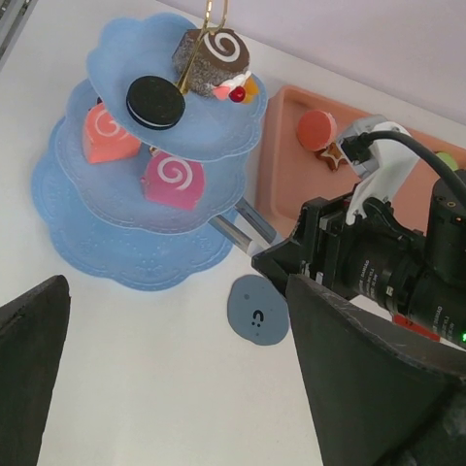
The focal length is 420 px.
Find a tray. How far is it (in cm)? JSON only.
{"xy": [216, 133], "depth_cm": 34.1}
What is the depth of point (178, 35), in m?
0.35
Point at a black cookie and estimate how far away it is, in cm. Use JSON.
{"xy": [155, 104], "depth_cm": 32.3}
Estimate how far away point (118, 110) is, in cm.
31.6
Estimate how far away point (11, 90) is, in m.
0.54
